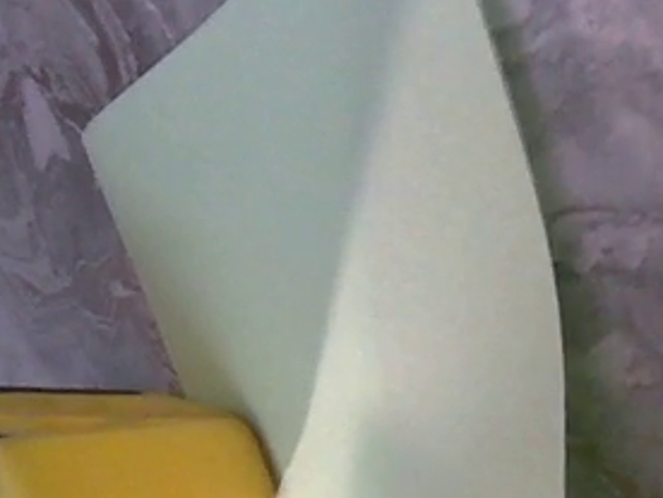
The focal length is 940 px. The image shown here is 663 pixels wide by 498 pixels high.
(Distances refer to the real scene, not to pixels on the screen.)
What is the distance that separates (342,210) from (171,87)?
0.041 metres

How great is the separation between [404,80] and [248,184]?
0.037 meters

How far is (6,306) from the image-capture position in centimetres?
25.3

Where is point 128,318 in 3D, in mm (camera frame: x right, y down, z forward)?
(-38, 13, 181)

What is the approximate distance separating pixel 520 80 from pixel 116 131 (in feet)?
0.299

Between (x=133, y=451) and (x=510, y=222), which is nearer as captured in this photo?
(x=510, y=222)

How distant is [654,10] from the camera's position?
0.071m

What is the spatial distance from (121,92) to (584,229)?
96mm

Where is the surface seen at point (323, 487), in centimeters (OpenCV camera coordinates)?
(-0.1, 3.4, 13.1)

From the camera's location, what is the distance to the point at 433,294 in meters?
0.101

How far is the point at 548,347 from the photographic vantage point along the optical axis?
0.290ft

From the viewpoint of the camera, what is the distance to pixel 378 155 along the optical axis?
0.103 meters

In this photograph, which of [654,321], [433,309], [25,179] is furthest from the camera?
[25,179]

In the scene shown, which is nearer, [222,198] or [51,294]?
[222,198]

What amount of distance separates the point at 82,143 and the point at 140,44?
3.6cm

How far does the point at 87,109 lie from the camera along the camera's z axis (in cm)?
17.0

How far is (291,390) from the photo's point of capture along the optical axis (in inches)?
5.19

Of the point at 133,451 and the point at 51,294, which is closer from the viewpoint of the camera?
the point at 133,451

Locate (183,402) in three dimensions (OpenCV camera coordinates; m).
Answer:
(-0.025, 0.026, 0.158)

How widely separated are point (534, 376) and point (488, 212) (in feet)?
0.054

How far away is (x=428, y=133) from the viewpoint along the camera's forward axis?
0.096m

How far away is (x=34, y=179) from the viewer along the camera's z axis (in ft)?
0.670

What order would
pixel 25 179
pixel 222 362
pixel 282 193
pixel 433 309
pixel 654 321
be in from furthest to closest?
pixel 25 179 → pixel 222 362 → pixel 282 193 → pixel 433 309 → pixel 654 321
